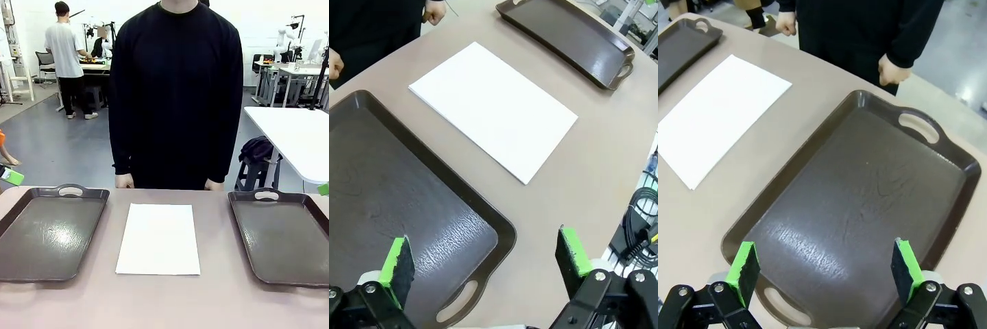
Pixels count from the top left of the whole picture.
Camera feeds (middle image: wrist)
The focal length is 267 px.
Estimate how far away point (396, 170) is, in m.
0.425
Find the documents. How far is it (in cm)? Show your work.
Location: (494, 107)
Endpoints: (444, 62), (552, 151)
Apparent size = sqrt((552 - 444)^2 + (151 - 62)^2) = 140 px
Physical size ≈ 29.6 cm
Distance = focal length * physical size / apparent size = 267 * 29.6 / 140 = 56.5 cm
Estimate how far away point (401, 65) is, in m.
0.531
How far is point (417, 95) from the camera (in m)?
0.504
